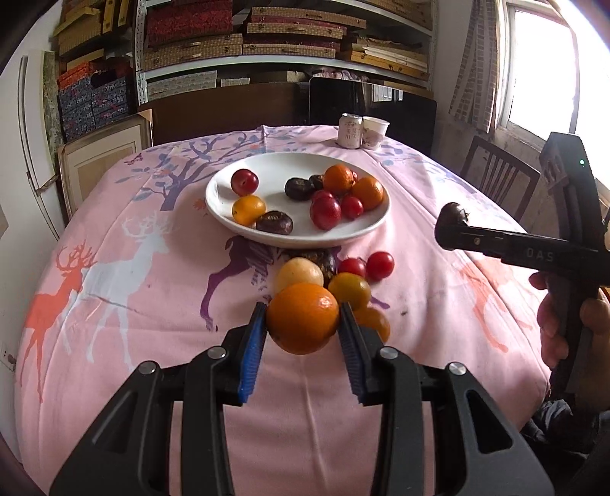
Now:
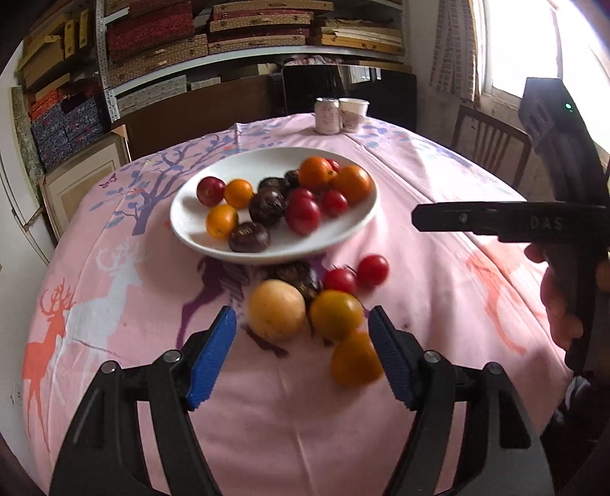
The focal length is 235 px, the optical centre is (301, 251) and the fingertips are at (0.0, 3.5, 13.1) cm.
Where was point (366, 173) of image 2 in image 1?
[381, 186]
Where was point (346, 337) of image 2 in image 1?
[359, 309]
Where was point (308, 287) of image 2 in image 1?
[326, 269]
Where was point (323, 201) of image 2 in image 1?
[342, 204]
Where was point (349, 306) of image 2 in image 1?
[362, 286]
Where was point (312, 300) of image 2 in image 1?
[329, 280]
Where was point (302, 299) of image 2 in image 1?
[322, 276]
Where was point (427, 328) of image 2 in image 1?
[422, 318]
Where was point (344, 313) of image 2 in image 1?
[358, 290]
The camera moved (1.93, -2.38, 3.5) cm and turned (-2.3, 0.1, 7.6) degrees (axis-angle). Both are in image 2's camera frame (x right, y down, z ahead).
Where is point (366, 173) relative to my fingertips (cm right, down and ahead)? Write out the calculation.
Same point in image 1: (381, 186)
Lens distortion: small
Corrected for the turn = (381, 186) rotated by (2.3, -0.1, -7.6) degrees = (372, 166)
Disparity in y = 166 − 173 = -7 px, too small to triangulate
Depth ≈ 27.0 cm
Right of the camera ≈ 8.0 cm
Down from the camera ≈ -9.6 cm
Offset = (right, down, depth) − fingertips = (8.0, -9.6, 27.0) − (0.0, 3.5, 13.1) = (8.0, -13.1, 13.9) cm
Would the fingertips close on that exact spot? no
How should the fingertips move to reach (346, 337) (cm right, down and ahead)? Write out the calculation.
Same point in image 1: (359, 309)
Lens distortion: small
Corrected for the turn = (359, 309) rotated by (2.3, -0.1, -7.6) degrees = (365, 291)
Disparity in y = 291 − 337 = -46 px
Pixels from centre = 291 − 251 = 40 px
Depth = (focal length × move down − pixels from centre × move ahead) ÷ disparity = (235 × (-2.38) − 40 × 3.5) ÷ (-46) = (-559.3 − 140) ÷ (-46) = -699.3 ÷ (-46) = 15.2 cm
Right of the camera ≈ 3.1 cm
Down from the camera ≈ 5.9 cm
Offset = (right, down, depth) − fingertips = (3.1, 5.9, 15.2) − (0.0, 3.5, 13.1) = (3.1, 2.4, 2.1) cm
Would the fingertips close on that exact spot? no
